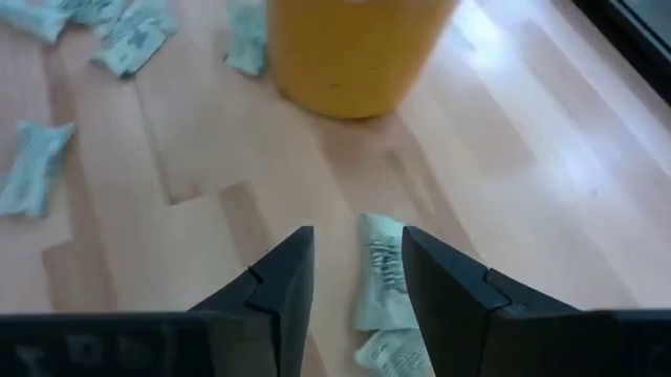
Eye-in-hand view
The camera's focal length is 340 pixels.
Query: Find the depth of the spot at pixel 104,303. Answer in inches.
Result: 6.0 in
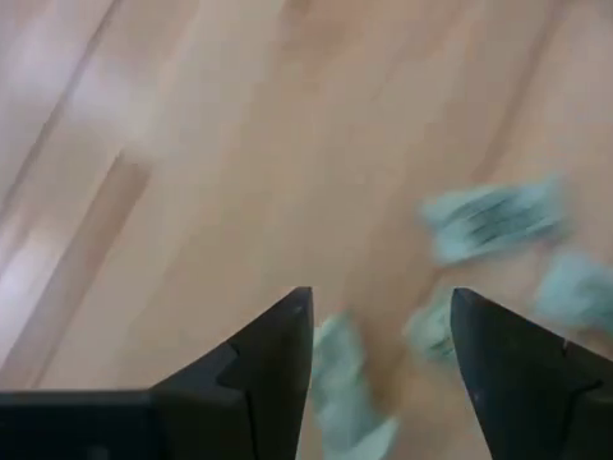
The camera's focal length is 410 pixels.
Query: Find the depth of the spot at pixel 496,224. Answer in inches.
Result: 6.0 in
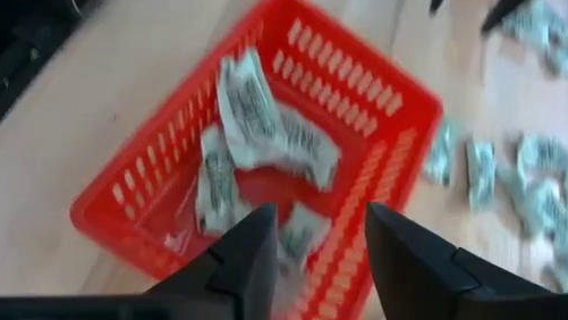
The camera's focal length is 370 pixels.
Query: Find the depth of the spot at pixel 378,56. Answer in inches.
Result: 7.7 in
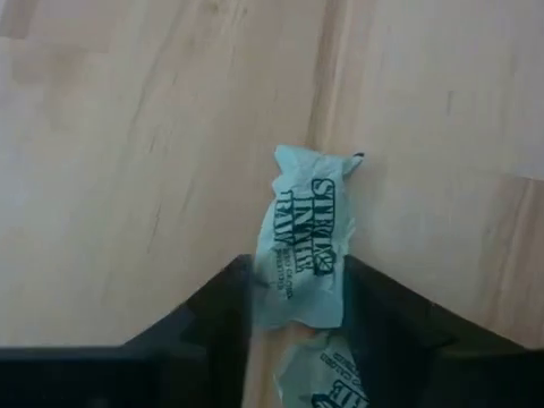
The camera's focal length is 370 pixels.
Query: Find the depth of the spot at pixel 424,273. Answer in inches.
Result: 4.0 in
